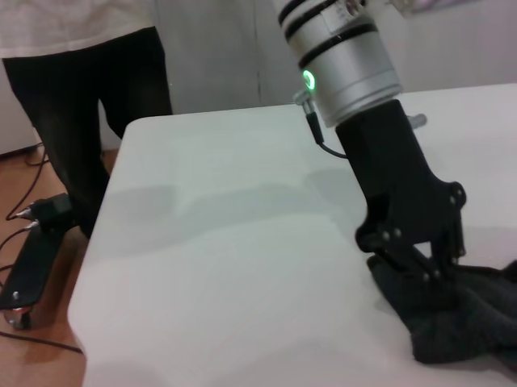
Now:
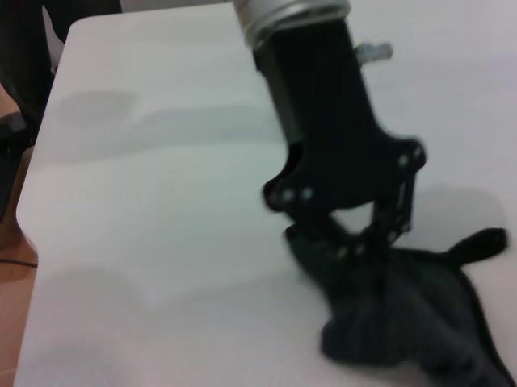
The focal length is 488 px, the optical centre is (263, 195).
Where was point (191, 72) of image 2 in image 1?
[238, 172]
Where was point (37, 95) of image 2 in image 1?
[85, 179]
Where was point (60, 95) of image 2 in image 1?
[116, 192]
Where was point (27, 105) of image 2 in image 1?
[76, 189]
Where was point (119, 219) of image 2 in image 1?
[167, 320]
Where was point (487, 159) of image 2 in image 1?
out of view
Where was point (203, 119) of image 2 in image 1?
[249, 219]
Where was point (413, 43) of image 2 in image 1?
[453, 149]
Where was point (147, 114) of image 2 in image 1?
[196, 213]
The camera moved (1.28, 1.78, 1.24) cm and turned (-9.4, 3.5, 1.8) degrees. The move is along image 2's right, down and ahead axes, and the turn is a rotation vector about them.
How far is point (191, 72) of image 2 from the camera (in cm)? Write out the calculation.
Same point in image 1: (238, 172)
Lens distortion: small
Corrected for the turn = (238, 172) rotated by (9.4, -3.5, -1.8) degrees = (205, 91)
Shift in y = 91 − 72 = 19 px
Pixels from centre = 91 − 195 = -104 px
Depth = (focal length × move down − pixels from centre × move ahead) / shift = (488 × 1.78 − (-104) × 1.24) / 19 = (868.64 − (-128.96)) / 19 = 997.6 / 19 = 52.5 cm
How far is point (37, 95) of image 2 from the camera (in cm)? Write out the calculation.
Same point in image 1: (85, 179)
Lens distortion: small
Corrected for the turn = (85, 179) rotated by (9.4, -3.5, -1.8) degrees = (45, 103)
Shift in x = 45 − 37 = 8 px, too small to triangulate
Depth ≈ 136.2 cm
